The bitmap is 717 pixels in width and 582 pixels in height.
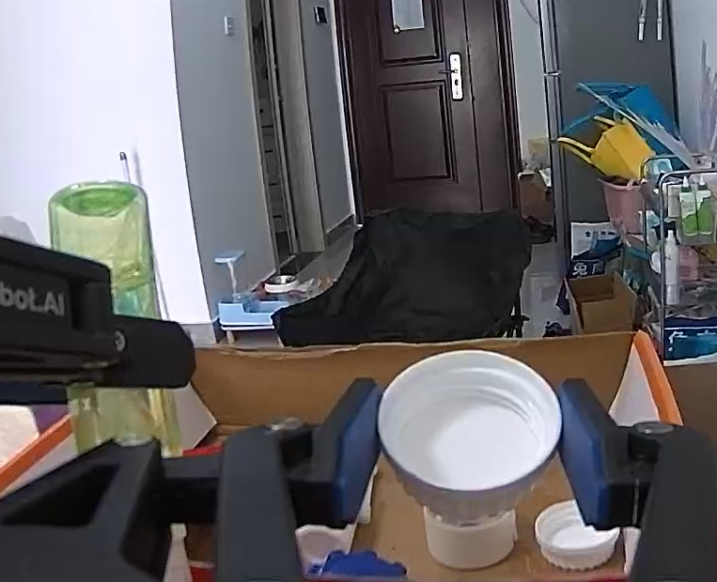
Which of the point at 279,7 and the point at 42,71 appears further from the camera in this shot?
the point at 279,7

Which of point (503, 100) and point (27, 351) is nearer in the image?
point (27, 351)

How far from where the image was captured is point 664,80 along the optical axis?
8.564ft

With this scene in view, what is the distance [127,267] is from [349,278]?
1.58 meters

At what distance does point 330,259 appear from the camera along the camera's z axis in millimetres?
3950

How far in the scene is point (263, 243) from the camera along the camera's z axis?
11.537ft

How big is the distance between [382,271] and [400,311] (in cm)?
11.9

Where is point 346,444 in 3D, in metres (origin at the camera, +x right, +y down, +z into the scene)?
(-0.002, 0.024, 0.110)

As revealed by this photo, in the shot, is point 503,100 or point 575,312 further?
point 503,100

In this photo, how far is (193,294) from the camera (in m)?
2.90

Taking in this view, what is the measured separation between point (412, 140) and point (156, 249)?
91.09 inches

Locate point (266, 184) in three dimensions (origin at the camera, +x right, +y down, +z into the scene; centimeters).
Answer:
(-48.7, -54.7, 361.5)

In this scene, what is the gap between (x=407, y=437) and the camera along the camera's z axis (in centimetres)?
13.8

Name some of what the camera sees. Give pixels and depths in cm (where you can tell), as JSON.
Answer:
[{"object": "white lid", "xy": [471, 432], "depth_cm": 13.8}, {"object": "loose small white cap", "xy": [574, 535]}]

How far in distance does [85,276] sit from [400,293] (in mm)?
1647

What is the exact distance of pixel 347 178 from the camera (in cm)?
480.8

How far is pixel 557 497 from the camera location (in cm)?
37.1

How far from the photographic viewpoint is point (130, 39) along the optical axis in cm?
262.9
